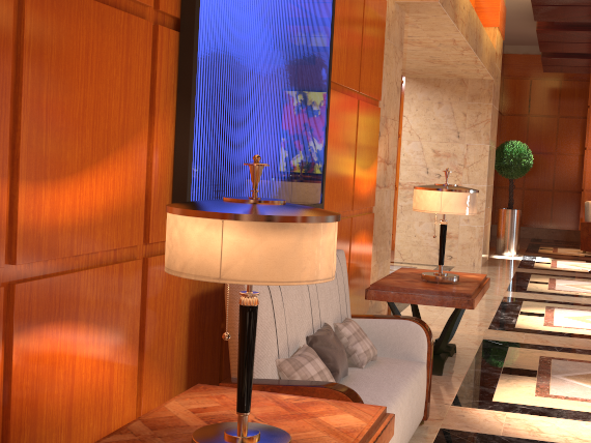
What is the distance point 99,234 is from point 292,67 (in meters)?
1.93

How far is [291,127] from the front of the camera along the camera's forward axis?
14.9 feet

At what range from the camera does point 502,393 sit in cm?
578

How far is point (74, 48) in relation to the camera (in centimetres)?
263

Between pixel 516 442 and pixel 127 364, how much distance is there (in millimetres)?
2480

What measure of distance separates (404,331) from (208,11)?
2.22 meters

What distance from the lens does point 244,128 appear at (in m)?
3.89

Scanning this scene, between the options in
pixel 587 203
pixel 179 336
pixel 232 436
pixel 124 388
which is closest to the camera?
pixel 232 436

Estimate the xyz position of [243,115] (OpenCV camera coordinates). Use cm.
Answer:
(-22, -45, 386)

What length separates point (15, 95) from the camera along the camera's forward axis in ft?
7.89

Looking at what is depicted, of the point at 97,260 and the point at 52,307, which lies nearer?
the point at 52,307

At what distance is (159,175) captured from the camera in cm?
323

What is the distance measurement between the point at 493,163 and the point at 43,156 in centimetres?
1229

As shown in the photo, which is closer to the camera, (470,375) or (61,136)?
(61,136)

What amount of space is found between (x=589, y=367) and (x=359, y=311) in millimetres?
1752

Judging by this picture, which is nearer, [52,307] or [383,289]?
[52,307]

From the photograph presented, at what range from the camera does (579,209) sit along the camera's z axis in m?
19.6

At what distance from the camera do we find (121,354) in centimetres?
306

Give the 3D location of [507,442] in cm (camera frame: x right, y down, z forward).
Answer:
(110, 115, 475)

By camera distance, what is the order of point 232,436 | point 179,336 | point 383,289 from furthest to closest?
point 383,289 → point 179,336 → point 232,436

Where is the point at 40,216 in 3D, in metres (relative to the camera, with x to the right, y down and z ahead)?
(-0.69, -0.01, 2.53)

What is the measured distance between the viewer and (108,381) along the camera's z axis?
297cm

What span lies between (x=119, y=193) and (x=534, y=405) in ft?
11.4
